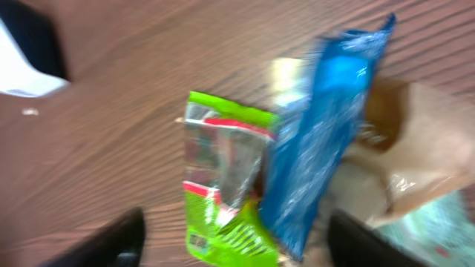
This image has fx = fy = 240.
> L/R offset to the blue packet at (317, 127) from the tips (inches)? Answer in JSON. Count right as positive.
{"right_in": 2.2}
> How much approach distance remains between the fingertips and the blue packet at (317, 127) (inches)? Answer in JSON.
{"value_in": 3.3}
